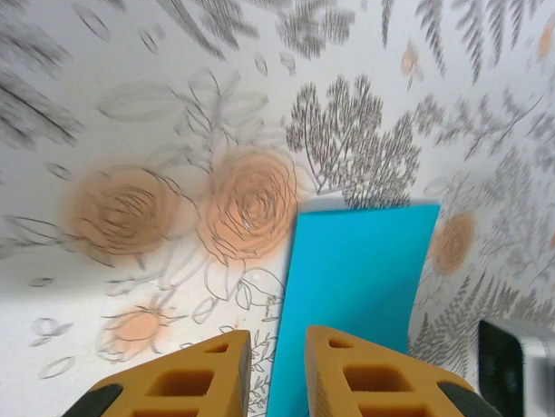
[request] i need the depth for the spot at (131, 144)
[reply] 9.7 cm
[request] how much further is the spot at (230, 70) than the spot at (61, 46) from the cam
[reply] 2.5 cm
[request] How much distance separates the camera from the spot at (182, 63)?
[reply] 9.9 cm
[request] How far is the spot at (29, 162) from me, looking through this camera?
[reply] 8.5 cm
[request] Kindly provide the distance between the spot at (379, 349) and the spot at (29, 162).
[reply] 9.2 cm
[request] Can you tell me whether the spot at (379, 349) or the spot at (216, 15) is closer to the camera?
[reply] the spot at (379, 349)
